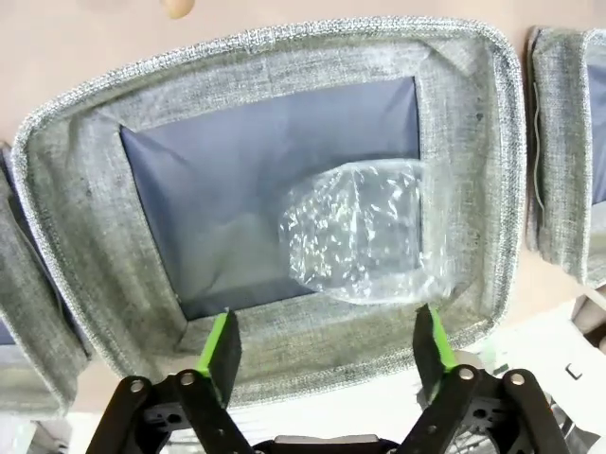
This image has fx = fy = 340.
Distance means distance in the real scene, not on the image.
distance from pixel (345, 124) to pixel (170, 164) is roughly 4.8 inches
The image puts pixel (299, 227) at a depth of 9.9 inches.
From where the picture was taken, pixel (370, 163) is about 9.4 inches away.
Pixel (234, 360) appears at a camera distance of 5.2 inches.
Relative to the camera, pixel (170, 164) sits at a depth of 8.6 inches.
